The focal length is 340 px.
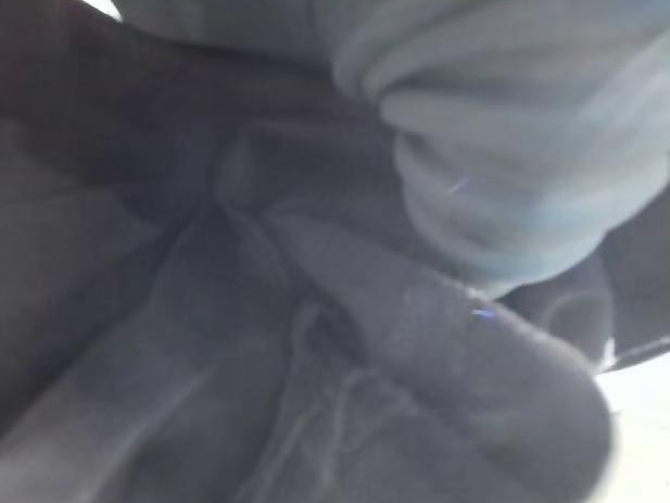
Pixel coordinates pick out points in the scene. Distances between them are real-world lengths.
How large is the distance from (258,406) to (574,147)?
0.090 metres

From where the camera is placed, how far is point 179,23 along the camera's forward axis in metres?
0.124

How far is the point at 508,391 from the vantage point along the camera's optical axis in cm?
6.8

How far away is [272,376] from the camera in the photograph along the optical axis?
0.274 ft

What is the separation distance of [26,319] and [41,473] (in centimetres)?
3.9

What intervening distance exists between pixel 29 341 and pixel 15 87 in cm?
9.1

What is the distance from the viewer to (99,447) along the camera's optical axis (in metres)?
0.074

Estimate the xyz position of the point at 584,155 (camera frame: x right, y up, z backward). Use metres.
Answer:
(0.052, 0.020, -0.072)

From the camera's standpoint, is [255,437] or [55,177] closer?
[255,437]

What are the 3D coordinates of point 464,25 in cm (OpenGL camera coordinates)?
(2.4, 4.2, -6.6)

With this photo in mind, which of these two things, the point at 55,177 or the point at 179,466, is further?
the point at 55,177

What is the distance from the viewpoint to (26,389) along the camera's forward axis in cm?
8.2

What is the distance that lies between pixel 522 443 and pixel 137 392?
87mm

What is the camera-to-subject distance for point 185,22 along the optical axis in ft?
0.404

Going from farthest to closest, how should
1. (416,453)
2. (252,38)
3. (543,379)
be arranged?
(252,38)
(416,453)
(543,379)

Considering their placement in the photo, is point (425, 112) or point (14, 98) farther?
point (14, 98)

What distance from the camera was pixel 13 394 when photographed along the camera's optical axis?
0.260ft

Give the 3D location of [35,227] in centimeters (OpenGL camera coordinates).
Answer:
(-9.0, 0.7, -10.3)

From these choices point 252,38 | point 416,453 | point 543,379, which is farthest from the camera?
point 252,38

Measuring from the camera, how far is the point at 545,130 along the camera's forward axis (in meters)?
0.071

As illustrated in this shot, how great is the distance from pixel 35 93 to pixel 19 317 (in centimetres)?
8.4

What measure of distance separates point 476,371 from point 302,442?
5.5cm

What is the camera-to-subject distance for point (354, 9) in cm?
7.2
